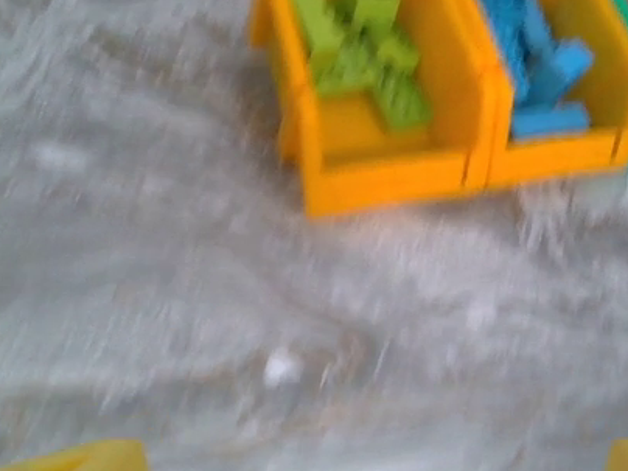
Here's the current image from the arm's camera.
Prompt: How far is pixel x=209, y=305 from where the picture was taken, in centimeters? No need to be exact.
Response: 35 centimeters

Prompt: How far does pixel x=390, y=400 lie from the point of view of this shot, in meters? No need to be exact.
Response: 0.35 meters

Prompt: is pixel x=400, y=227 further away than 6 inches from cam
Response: Yes

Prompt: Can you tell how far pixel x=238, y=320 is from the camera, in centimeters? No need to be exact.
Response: 35 centimeters

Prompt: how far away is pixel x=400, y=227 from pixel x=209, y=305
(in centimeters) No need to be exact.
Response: 13 centimeters

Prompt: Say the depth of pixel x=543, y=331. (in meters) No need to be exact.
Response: 0.39 meters

